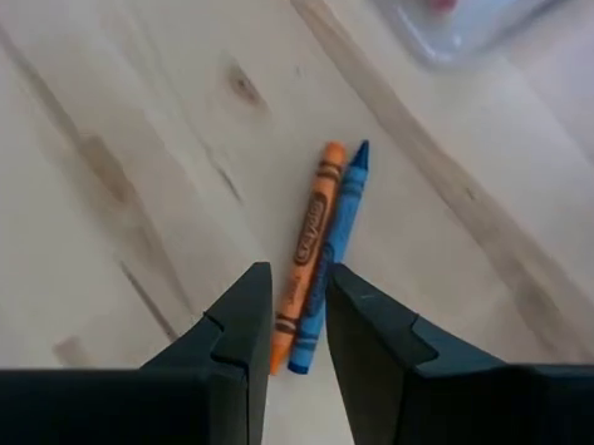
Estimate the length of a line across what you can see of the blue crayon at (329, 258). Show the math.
Physical size ≈ 9.3 cm
Edge pixels: (296, 373), (365, 141)
Apparent size = sqrt((365 - 296)^2 + (373 - 141)^2) = 242 px
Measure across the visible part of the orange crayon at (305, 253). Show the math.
Physical size ≈ 9.2 cm
Edge pixels: (272, 372), (337, 143)
Apparent size = sqrt((337 - 272)^2 + (372 - 143)^2) = 238 px
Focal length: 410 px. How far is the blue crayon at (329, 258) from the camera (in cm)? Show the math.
Depth = focal length * physical size / apparent size = 410 * 9.3 / 242 = 15.8 cm
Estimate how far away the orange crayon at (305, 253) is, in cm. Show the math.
Depth = focal length * physical size / apparent size = 410 * 9.2 / 238 = 15.8 cm
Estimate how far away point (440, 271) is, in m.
0.159
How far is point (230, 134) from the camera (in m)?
0.168
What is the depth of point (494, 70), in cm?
16.1
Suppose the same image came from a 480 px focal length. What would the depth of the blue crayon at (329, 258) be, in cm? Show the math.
Depth = focal length * physical size / apparent size = 480 * 9.3 / 242 = 18.4 cm
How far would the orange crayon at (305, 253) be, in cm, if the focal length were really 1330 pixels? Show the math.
Depth = focal length * physical size / apparent size = 1330 * 9.2 / 238 = 51.4 cm
